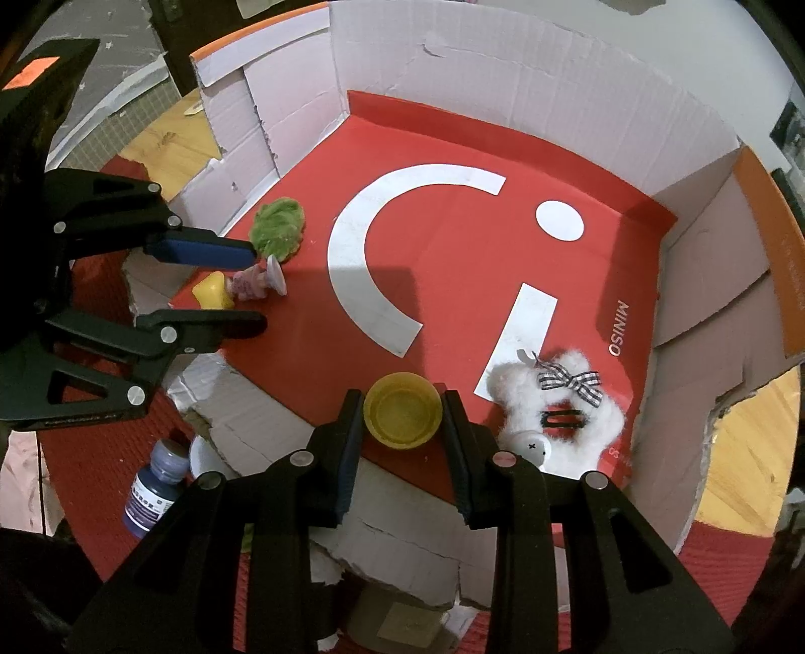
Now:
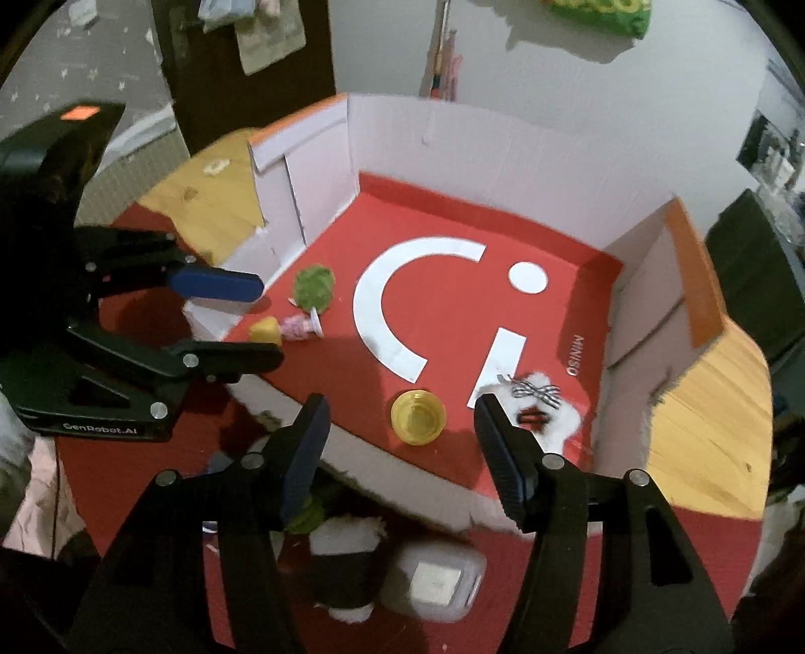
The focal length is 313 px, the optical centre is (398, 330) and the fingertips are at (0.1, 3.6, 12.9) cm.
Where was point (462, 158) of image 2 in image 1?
[473, 67]
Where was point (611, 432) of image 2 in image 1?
[657, 440]
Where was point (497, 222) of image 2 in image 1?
[519, 148]
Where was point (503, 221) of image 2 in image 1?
[528, 147]
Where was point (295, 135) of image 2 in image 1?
[257, 46]
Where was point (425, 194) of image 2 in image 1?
[428, 114]
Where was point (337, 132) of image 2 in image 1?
[316, 43]
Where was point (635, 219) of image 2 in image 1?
[694, 163]
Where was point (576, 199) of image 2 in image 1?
[622, 126]
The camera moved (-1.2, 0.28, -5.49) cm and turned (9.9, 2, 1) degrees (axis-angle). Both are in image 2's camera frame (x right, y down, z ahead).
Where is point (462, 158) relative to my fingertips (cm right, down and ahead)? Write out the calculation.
Same point in image 1: (473, 67)
Lens distortion: too large to triangulate
Depth ≈ 20.8 cm
Right of the camera ≈ 4.8 cm
Down from the camera ≈ -13.1 cm
Offset = (right, down, depth) − fingertips = (4.8, -13.1, 20.8) − (0.1, 3.6, 12.9) = (4.7, -16.7, 7.9) cm
Between the fingers? no
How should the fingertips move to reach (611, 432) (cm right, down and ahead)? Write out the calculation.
Same point in image 1: (657, 440)
Lens distortion: large, but it mostly cancels out here
Corrected for the turn = (657, 440) rotated by (-9.9, -2, -1) degrees = (661, 496)
Disparity in y = 496 − 432 = 64 px
Pixels from centre = 496 − 330 = 166 px
Depth = (focal length × move down − pixels from centre × move ahead) / disparity = (313 × 0.28 − 166 × (-5.49)) / 64 = (87.64 − (-911.34)) / 64 = 998.98 / 64 = 15.6 cm
Right of the camera ≈ 13.4 cm
Down from the camera ≈ 6.5 cm
Offset = (right, down, depth) − fingertips = (13.4, 6.5, 15.6) − (0.1, 3.6, 12.9) = (13.3, 2.9, 2.7) cm
Between the fingers? no
